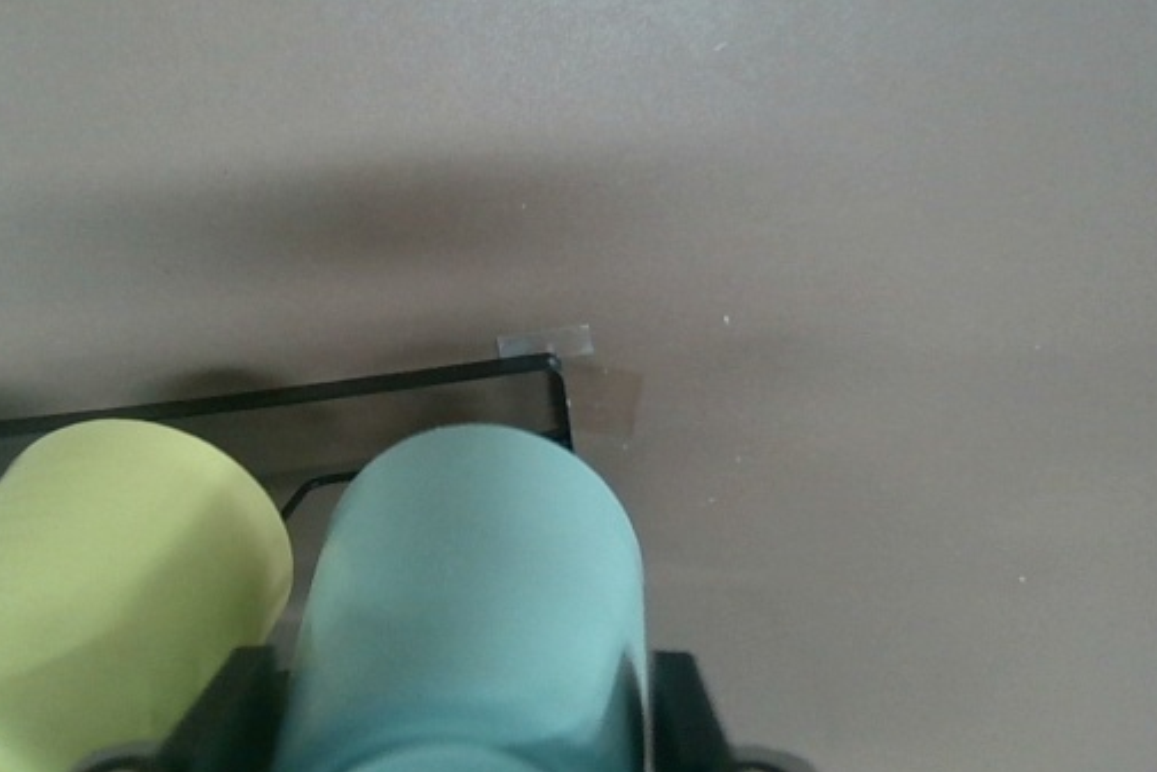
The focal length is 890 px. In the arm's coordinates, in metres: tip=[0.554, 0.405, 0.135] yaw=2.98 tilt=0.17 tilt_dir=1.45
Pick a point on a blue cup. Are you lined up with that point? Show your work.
Blue cup: pixel (459, 770)
Spot straight below the gripper: (469, 690)
Offset right in the picture ≈ 0.002 m
Offset up in the picture ≈ 0.021 m (as if seen from straight overhead; perspective puts the point's pixel below the landing spot)
Picture right, in the arm's axes = (cos(yaw), sin(yaw)) = (cos(2.98), sin(2.98)) = (-0.987, 0.161)
Picture up, in the arm's axes = (-sin(yaw), cos(yaw)) = (-0.161, -0.987)
Move = offset right × picture right + offset up × picture up = 0.002 × (-0.987, 0.161) + 0.021 × (-0.161, -0.987) = (-0.005, -0.020) m
Goal = tip + move = (0.554, 0.405) + (-0.005, -0.020) = (0.549, 0.385) m
Length of the move = √((-0.005)² + (-0.020)²) = 0.021 m
Lined up (within 0.02 m)? 0.021 ≥ 0.02, so no
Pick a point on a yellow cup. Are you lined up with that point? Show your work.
Yellow cup: pixel (92, 594)
Spot straight below the gripper: (469, 690)
Offset right in the picture ≈ -0.069 m
Offset up in the picture ≈ 0.018 m
Picture right, in the arm's axes = (cos(yaw), sin(yaw)) = (cos(2.98), sin(2.98)) = (-0.987, 0.161)
Picture up, in the arm's axes = (-sin(yaw), cos(yaw)) = (-0.161, -0.987)
Move = offset right × picture right + offset up × picture up = -0.069 × (-0.987, 0.161) + 0.018 × (-0.161, -0.987) = (0.065, -0.029) m
Goal = tip + move = (0.554, 0.405) + (0.065, -0.029) = (0.619, 0.376) m
Length of the move = √(0.065² + (-0.029)²) = 0.071 m
Lined up (within 0.02 m)? 0.071 ≥ 0.02, so no
